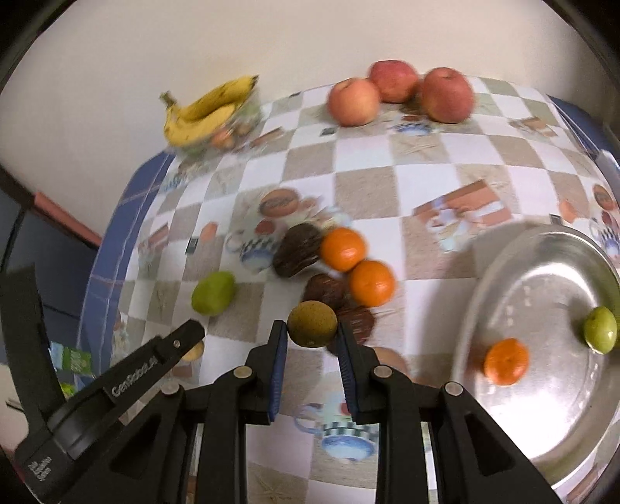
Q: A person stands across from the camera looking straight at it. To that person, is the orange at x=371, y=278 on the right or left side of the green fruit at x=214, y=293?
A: left
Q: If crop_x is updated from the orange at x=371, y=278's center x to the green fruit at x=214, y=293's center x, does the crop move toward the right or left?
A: left
